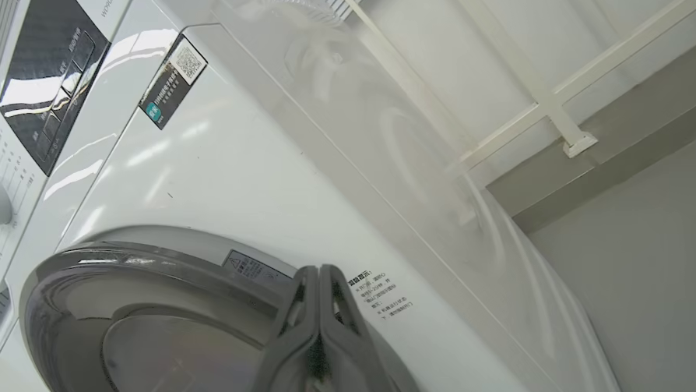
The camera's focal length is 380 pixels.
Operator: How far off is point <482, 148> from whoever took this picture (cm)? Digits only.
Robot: 123.1
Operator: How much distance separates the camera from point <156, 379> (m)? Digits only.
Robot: 0.490
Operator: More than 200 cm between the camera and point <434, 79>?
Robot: no
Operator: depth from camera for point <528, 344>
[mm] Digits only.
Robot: 374
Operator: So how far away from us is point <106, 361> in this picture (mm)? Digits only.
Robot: 428
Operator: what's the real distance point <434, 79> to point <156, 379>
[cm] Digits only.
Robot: 111.2
